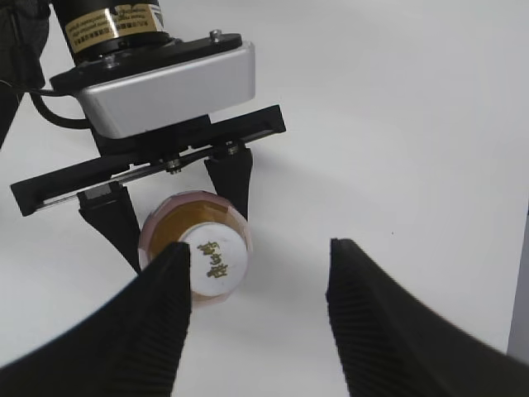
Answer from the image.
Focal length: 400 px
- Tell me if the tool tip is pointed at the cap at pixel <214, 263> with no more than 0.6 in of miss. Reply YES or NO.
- NO
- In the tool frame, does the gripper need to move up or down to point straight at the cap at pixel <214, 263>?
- Down
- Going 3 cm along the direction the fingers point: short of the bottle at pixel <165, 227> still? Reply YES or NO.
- YES
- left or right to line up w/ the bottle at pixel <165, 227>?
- Left
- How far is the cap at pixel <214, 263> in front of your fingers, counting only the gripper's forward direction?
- 3 cm
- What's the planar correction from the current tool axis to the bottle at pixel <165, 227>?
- 5 cm left, then 3 cm down
